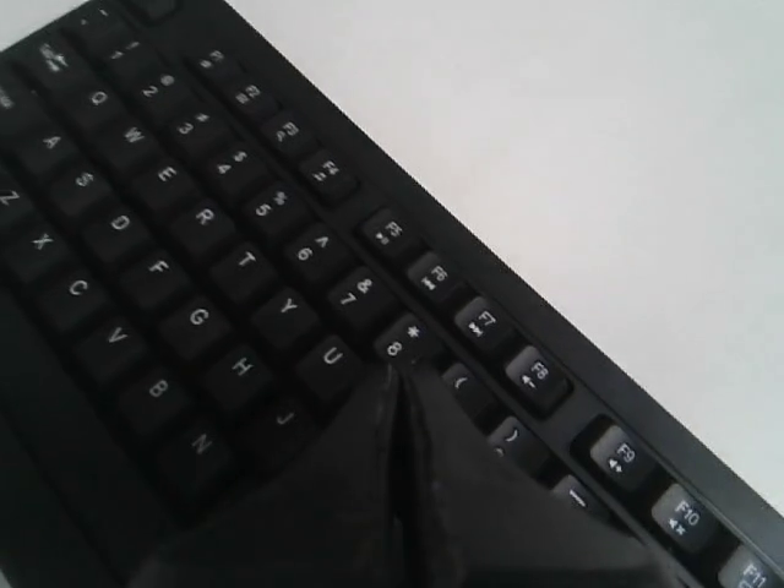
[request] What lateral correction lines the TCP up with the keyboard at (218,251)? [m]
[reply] Seen from the wrist camera, the keyboard is offset from the fingertips by 0.049 m to the left.
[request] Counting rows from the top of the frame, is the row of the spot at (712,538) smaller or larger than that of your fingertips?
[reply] The row number is larger for the spot at (712,538).
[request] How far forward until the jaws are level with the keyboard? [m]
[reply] The fingertips would draw even with the keyboard after a forward move of 0.060 m.
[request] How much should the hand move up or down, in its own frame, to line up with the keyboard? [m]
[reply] On the wrist cam picture, the keyboard is away from where the fingers aim, vertically, by 0.019 m up.
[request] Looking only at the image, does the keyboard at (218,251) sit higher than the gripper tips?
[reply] Yes.
